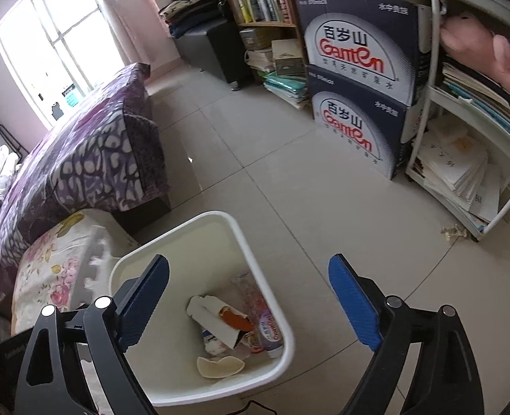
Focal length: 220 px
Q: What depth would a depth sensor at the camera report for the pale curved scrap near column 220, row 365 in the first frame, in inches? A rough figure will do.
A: About 12 in
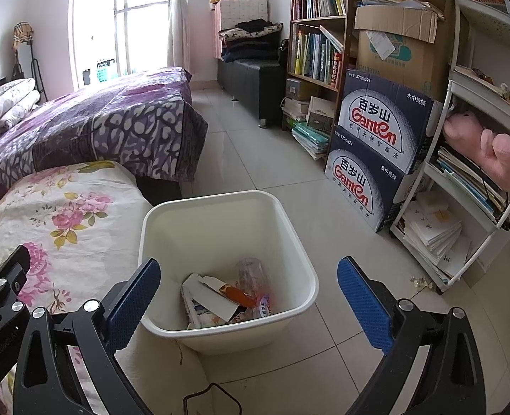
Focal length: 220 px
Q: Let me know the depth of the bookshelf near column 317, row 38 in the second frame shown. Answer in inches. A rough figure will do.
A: About 30 in
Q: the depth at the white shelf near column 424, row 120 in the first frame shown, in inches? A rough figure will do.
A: About 14 in
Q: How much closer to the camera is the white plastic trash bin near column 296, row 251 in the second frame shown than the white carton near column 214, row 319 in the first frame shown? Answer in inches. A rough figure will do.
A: 3 in
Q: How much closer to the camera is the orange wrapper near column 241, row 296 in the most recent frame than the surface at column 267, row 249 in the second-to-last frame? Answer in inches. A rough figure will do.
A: 6 in
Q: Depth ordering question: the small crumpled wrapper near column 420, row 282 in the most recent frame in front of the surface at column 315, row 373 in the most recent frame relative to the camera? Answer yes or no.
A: No
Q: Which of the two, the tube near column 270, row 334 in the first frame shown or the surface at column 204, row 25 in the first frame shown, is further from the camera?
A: The surface at column 204, row 25 in the first frame shown
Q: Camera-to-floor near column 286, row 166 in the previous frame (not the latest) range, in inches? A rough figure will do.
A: About 26 in
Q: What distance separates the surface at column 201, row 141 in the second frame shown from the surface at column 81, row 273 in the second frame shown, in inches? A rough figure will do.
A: About 20 in
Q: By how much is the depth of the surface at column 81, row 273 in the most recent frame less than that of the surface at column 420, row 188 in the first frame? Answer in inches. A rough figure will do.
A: 10 in
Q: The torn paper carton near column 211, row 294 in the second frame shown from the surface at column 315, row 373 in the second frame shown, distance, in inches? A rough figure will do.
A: About 11 in
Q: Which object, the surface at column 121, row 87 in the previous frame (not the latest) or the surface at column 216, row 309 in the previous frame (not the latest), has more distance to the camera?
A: The surface at column 121, row 87 in the previous frame (not the latest)
